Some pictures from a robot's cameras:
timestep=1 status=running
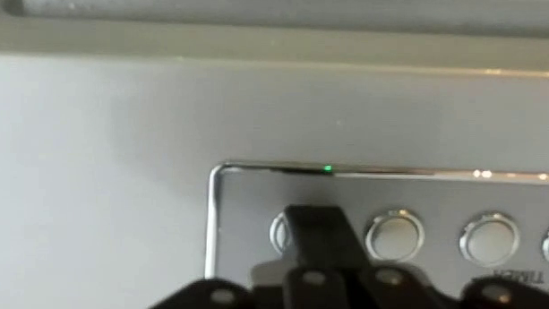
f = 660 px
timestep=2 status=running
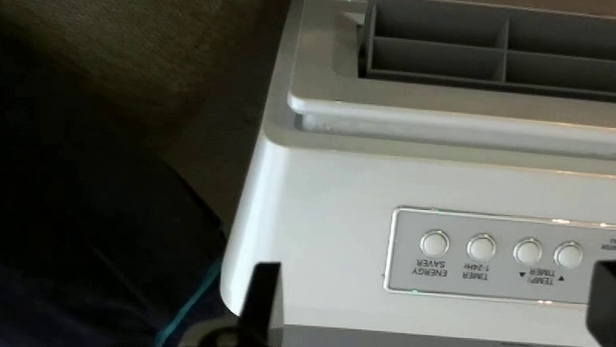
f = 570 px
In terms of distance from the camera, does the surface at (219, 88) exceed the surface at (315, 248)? yep
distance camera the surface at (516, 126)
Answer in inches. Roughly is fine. 12
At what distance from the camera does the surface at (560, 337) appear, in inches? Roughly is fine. 13
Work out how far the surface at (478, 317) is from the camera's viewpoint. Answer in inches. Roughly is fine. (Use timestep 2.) 12
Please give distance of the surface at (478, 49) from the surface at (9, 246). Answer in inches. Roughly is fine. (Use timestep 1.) 5
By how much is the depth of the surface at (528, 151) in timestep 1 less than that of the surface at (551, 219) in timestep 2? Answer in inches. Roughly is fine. 5
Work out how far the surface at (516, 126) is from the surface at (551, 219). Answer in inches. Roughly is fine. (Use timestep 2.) 2
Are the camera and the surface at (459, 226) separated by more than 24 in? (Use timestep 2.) nope
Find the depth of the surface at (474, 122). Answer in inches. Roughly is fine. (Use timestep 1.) 7
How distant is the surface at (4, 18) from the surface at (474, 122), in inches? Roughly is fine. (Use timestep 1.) 5
